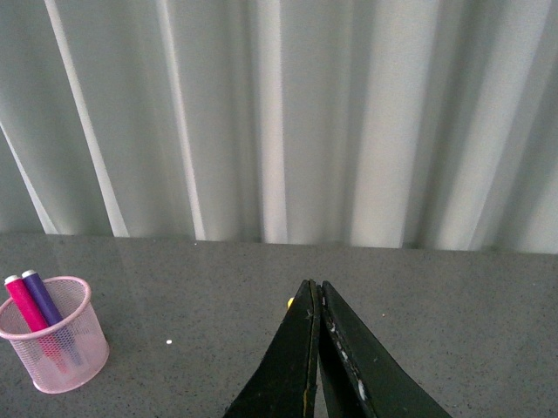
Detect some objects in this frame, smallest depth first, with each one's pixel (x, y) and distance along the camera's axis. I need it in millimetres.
- pink marker: [15, 286], 361 mm
- pink mesh cup: [62, 357], 362 mm
- purple marker: [32, 281], 375 mm
- gray curtain: [432, 124], 540 mm

